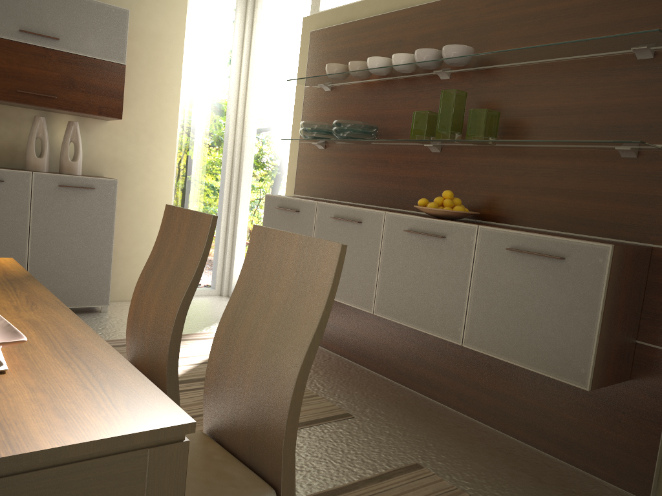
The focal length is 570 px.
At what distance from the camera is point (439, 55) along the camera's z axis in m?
3.05

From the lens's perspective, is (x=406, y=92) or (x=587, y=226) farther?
(x=406, y=92)

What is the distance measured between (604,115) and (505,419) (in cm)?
152

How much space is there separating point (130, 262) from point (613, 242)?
12.2 feet

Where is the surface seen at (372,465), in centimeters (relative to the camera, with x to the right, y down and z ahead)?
(17, 91, 240)

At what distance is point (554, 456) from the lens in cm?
267

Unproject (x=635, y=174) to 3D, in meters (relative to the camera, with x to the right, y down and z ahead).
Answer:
(1.28, -0.31, 2.41)

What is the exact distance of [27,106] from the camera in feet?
13.1

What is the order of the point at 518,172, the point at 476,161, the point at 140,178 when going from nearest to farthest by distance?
the point at 518,172, the point at 476,161, the point at 140,178

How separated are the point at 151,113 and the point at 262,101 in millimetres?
956

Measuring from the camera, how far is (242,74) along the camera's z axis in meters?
5.20

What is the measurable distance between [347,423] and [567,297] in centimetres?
121

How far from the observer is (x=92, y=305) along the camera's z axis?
4.29 meters

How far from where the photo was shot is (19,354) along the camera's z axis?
996 mm

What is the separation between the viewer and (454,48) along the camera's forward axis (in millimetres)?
2908

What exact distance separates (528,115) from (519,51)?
0.34 metres

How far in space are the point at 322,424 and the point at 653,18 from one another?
229 centimetres

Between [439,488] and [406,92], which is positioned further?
[406,92]

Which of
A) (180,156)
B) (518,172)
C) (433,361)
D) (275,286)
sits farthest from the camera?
(180,156)

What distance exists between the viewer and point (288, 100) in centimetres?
474

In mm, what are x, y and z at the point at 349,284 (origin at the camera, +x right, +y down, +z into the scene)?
(106, 211, 3310)

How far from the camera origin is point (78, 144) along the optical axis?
4183 mm

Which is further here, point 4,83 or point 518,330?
point 4,83
